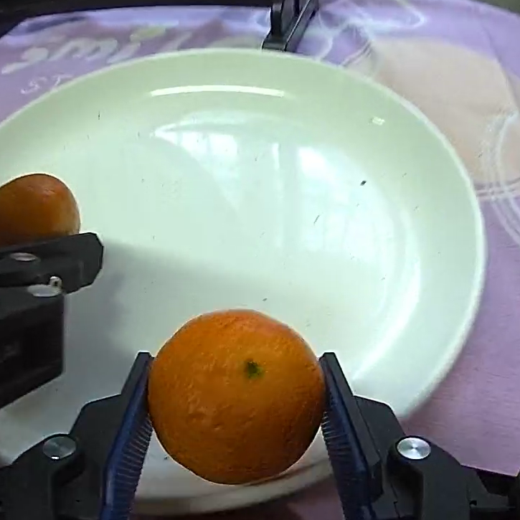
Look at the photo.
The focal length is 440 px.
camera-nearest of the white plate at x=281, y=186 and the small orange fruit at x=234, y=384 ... The small orange fruit.
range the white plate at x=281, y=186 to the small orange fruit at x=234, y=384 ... 13.8cm.
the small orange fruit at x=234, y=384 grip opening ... 4.1cm.
